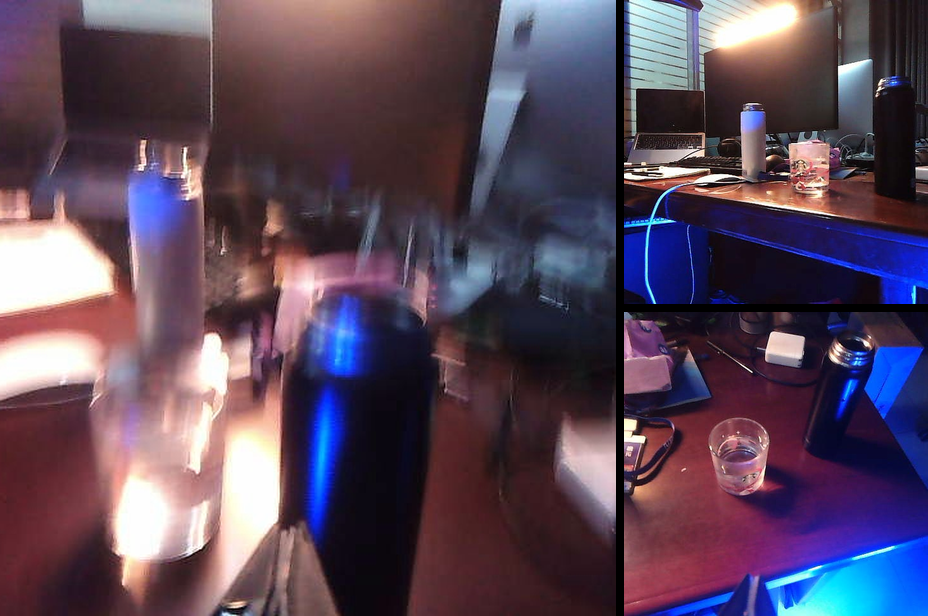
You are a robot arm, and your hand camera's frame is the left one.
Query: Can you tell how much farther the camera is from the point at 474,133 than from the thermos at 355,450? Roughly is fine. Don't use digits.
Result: Four hundred thirty-eight millimetres
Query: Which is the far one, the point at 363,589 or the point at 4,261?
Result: The point at 4,261
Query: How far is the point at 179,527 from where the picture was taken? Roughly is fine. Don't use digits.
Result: Three hundred fifty-six millimetres
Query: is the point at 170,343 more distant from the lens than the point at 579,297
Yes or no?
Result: No
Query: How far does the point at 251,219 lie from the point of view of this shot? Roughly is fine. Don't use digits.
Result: Nine hundred seventeen millimetres
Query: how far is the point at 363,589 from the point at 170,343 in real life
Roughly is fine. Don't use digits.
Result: Three hundred ninety-five millimetres
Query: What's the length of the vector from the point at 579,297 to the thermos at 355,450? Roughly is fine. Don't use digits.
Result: Six hundred ninety-nine millimetres
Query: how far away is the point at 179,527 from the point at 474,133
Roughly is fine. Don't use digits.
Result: Five hundred eleven millimetres
